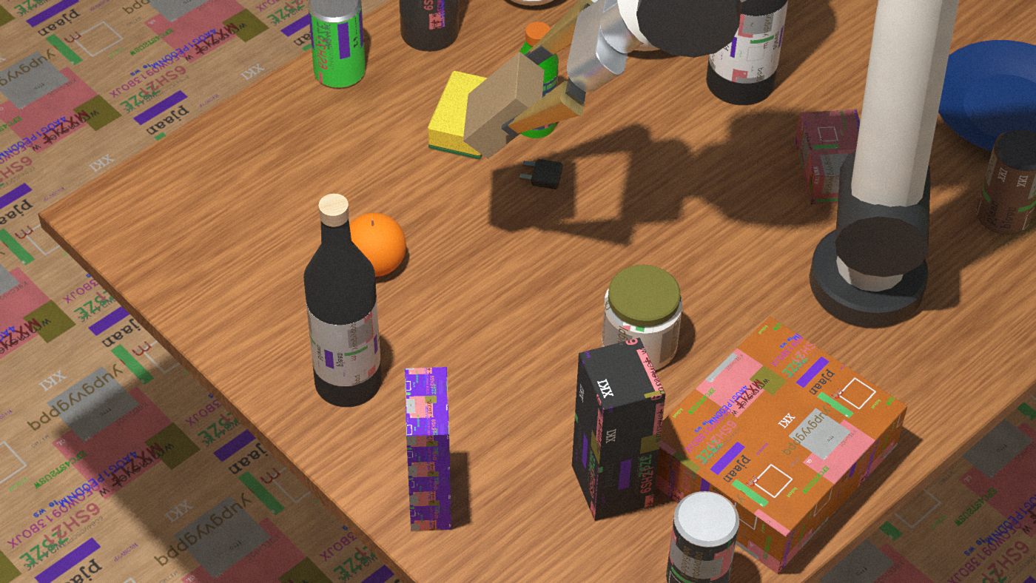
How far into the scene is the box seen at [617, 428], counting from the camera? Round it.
~2.1 metres

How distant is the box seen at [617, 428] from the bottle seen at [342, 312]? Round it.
~0.3 metres

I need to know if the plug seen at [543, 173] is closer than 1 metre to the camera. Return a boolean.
false

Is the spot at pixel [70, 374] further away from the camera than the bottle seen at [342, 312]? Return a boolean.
true

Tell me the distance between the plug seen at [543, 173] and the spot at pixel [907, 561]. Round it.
~1.0 metres

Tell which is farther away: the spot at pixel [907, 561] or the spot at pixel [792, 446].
the spot at pixel [907, 561]

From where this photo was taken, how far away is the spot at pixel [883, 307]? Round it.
~2.4 metres

